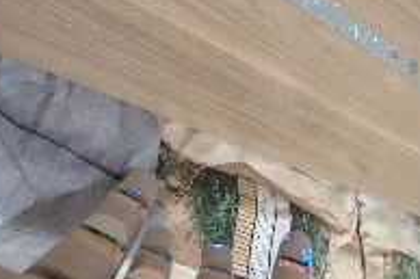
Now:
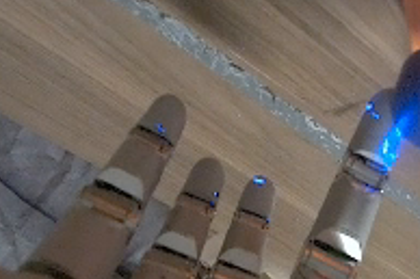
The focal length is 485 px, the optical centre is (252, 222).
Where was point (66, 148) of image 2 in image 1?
[47, 69]
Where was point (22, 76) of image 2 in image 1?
out of view
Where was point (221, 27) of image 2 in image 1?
out of view
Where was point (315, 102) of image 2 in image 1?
out of view
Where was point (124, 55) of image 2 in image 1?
out of view
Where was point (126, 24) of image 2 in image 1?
out of view
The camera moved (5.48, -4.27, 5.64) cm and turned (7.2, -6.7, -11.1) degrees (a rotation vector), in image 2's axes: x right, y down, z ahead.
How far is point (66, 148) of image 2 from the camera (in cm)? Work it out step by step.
In image 1: (47, 69)
Lens distortion: small, but non-square pixels can throw off triangulation
Estimated depth ~ 43.9 cm
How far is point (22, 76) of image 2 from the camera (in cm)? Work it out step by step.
In image 1: out of view, so can't triangulate
Estimated depth ~ 33.7 cm
